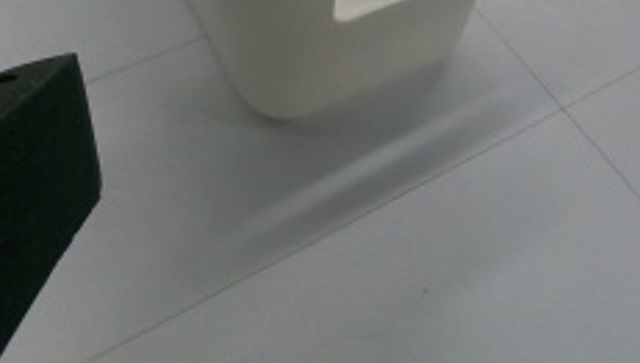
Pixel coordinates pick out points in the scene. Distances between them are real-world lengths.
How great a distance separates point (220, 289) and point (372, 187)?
5.9cm

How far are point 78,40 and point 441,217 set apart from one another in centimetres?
14.9

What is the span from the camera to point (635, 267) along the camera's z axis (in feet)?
0.623

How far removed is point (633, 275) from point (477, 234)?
0.165ft

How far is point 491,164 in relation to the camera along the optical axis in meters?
0.205

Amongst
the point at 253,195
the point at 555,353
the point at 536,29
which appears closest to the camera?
the point at 555,353

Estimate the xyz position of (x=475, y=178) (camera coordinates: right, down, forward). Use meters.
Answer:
(0.053, -0.001, 0.203)

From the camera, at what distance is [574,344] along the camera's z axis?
179mm

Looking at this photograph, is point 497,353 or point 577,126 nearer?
point 497,353

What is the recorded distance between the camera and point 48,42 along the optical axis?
0.228 m

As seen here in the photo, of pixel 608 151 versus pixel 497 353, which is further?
pixel 608 151

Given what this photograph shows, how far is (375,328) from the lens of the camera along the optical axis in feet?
0.596

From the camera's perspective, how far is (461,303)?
185mm

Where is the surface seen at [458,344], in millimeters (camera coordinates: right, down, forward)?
(41, 48, 180)

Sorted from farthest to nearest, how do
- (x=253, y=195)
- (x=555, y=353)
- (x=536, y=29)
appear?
1. (x=536, y=29)
2. (x=253, y=195)
3. (x=555, y=353)

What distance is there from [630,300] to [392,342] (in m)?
0.076

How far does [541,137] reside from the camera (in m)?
0.210

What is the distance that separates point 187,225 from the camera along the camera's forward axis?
7.70 inches

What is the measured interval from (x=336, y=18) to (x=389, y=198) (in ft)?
0.213

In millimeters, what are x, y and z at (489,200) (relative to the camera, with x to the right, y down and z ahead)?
(57, 6, 199)

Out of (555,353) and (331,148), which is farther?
(331,148)

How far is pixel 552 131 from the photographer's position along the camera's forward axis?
0.211 meters

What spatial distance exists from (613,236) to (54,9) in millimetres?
221
